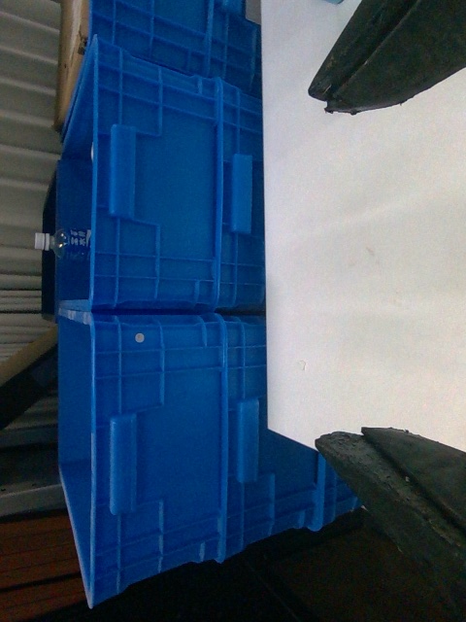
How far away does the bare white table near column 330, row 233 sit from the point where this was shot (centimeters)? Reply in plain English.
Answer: The z-distance from the camera to the bare white table near column 330, row 233 is 41.2 centimeters.
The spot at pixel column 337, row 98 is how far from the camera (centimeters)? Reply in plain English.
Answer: From where the picture was taken, the spot at pixel column 337, row 98 is about 9.8 centimeters away.
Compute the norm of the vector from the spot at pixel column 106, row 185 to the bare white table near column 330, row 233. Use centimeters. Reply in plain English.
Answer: The distance from the spot at pixel column 106, row 185 to the bare white table near column 330, row 233 is 25.3 centimeters.
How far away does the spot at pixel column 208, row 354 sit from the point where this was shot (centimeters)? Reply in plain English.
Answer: The picture puts the spot at pixel column 208, row 354 at a depth of 48.0 centimeters.
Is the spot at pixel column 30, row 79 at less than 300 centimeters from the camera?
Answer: Yep
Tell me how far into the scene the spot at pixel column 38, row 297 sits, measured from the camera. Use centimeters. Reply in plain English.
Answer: The spot at pixel column 38, row 297 has a depth from the camera of 177.1 centimeters.
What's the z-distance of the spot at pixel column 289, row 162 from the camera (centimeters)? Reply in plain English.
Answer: The distance from the camera to the spot at pixel column 289, row 162 is 47.0 centimeters.
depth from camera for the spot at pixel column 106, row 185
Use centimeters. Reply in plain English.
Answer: The distance from the camera to the spot at pixel column 106, row 185 is 43.9 centimeters.
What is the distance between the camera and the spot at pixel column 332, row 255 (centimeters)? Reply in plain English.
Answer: The distance between the lens and the spot at pixel column 332, row 255 is 40.8 centimeters.
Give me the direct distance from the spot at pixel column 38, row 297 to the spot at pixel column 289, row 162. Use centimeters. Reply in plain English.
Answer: Between the spot at pixel column 38, row 297 and the spot at pixel column 289, row 162, the distance is 163.9 centimeters.
